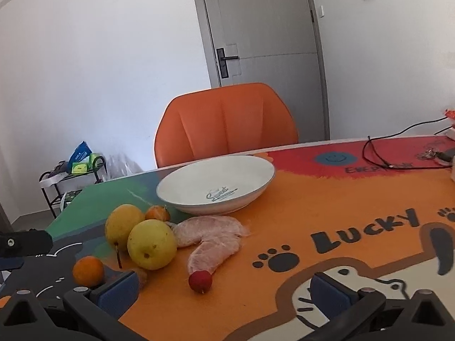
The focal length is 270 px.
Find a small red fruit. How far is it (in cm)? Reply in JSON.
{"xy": [201, 279], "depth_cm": 26.9}
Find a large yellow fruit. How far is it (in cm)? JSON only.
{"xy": [151, 244], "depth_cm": 28.9}
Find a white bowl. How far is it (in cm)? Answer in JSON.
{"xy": [224, 184], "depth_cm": 49.1}
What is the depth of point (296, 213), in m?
0.38
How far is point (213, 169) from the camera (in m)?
0.52
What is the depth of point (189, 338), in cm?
22.5
